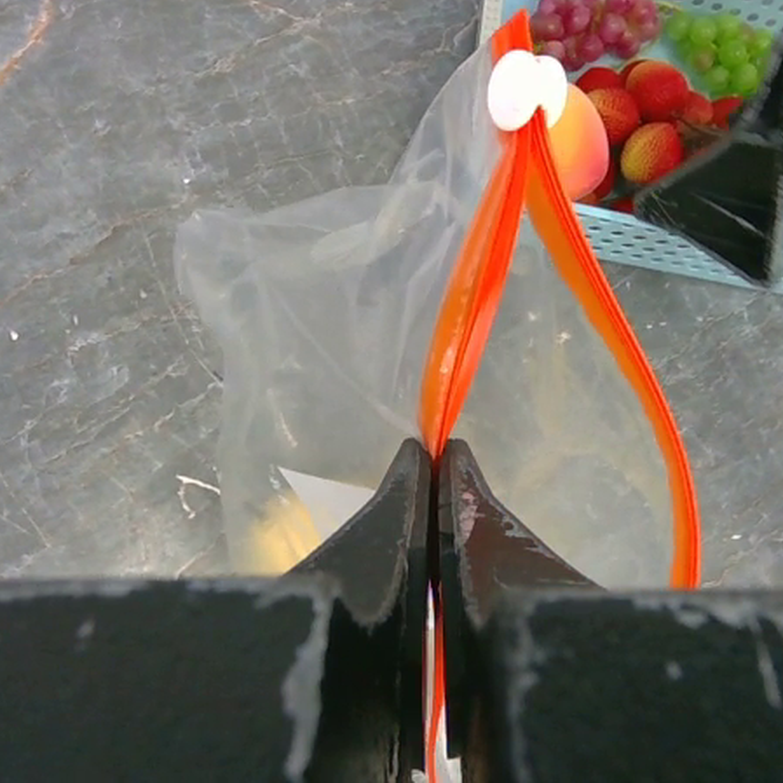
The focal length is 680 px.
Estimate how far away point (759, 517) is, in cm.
46.6
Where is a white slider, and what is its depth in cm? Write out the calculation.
Location: (527, 81)
Edge pixels: (489, 90), (565, 90)
Size in pixels = 565 - 489 = 76 px
True size ≈ 1.6 cm
Distance = focal length × true size / size in pixels = 680 × 1.6 / 76 = 14.3 cm
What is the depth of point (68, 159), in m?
0.407
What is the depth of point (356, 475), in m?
0.414
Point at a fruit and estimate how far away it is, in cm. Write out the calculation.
Location: (654, 150)
Edge pixels: (621, 167), (679, 138)
Size in pixels = √((679 - 621)² + (167 - 138)²) = 65 px
True size ≈ 3.9 cm
Distance = focal length × true size / size in pixels = 680 × 3.9 / 65 = 40.8 cm
